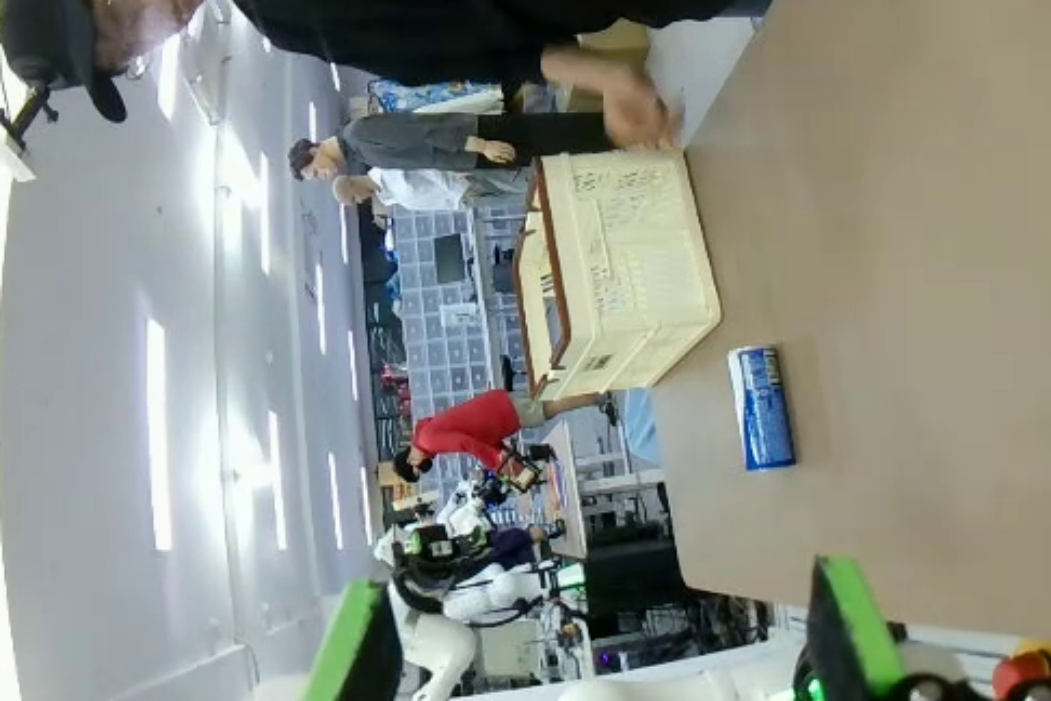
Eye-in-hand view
| max dimension of the can | 128 millimeters |
| nearer to lens (the can / the basket) | The can |
